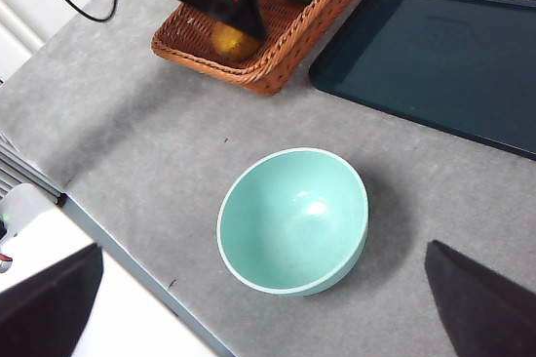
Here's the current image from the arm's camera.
Say whether the dark tray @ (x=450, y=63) is left of the gripper. Return JSON. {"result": false}
Tell me the along-axis distance from the gripper's tips to the dark tray. Use mm. Return JSON. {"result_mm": 312}
